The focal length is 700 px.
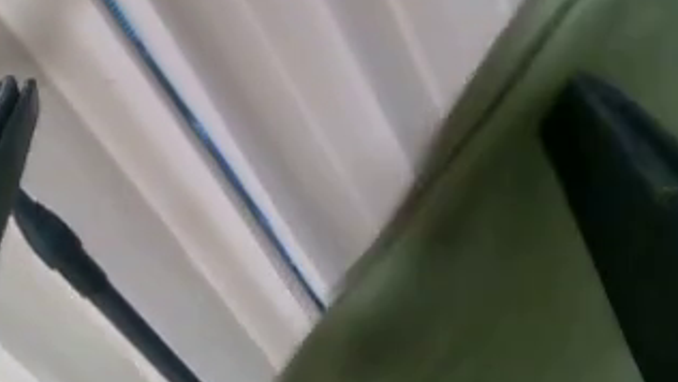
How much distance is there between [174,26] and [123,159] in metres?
0.170

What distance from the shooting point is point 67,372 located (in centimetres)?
94.9

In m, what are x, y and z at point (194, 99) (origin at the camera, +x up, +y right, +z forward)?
(0.097, -0.155, 0.721)

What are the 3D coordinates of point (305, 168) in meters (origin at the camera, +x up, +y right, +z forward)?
(0.029, -0.043, 0.850)

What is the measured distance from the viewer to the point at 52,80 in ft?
2.209

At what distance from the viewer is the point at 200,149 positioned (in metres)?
0.759

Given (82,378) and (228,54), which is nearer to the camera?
(228,54)

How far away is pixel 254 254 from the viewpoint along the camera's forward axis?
35.53 inches

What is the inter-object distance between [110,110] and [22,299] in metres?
0.296

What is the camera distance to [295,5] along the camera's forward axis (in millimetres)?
695

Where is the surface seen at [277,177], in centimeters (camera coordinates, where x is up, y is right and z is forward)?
(1.8, -7.6, 83.8)

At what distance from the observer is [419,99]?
84.2cm

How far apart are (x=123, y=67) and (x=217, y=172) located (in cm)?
16.9

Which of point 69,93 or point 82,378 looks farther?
point 82,378

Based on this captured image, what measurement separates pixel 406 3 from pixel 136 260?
45.3cm

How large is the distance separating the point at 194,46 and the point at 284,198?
24.4cm

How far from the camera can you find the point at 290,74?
0.754 meters

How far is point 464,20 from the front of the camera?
78.8 cm

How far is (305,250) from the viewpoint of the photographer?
3.049 ft

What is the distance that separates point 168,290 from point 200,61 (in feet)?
1.149
